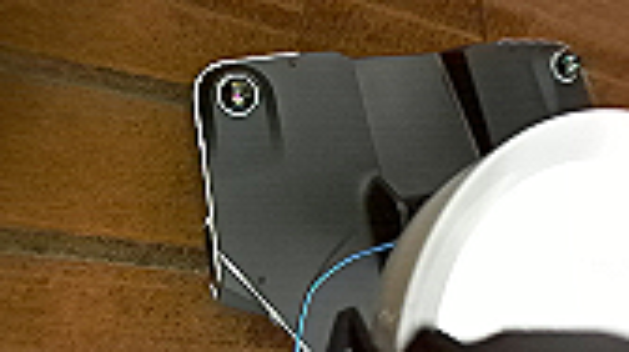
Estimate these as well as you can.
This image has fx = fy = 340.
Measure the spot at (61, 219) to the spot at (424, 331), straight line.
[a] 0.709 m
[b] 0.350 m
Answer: [a] 0.709 m
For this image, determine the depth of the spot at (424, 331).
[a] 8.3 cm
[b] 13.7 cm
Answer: [b] 13.7 cm
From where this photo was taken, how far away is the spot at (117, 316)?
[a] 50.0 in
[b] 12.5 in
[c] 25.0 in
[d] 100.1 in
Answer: [c] 25.0 in
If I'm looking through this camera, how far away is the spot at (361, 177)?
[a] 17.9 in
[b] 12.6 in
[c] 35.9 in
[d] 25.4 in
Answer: [a] 17.9 in
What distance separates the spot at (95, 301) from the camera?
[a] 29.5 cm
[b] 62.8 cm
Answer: [b] 62.8 cm
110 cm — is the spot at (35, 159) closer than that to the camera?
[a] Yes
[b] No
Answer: [a] Yes
